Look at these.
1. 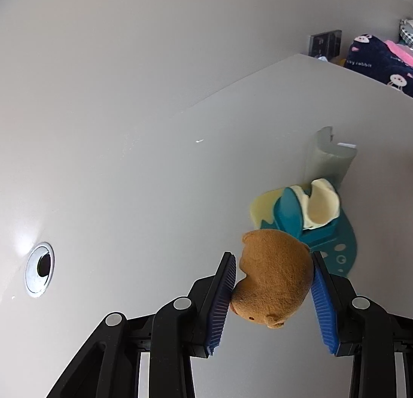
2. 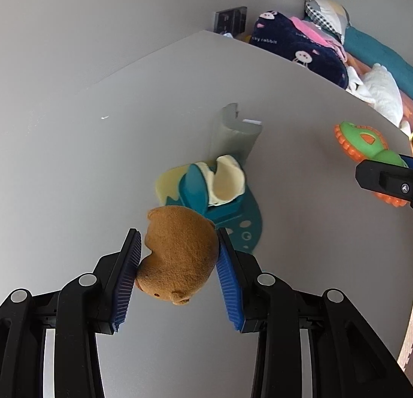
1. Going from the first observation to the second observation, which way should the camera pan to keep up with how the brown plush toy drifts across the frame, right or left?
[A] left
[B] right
A
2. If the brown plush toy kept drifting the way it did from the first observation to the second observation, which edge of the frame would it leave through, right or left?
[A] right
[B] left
B
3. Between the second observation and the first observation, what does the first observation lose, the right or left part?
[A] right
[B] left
A
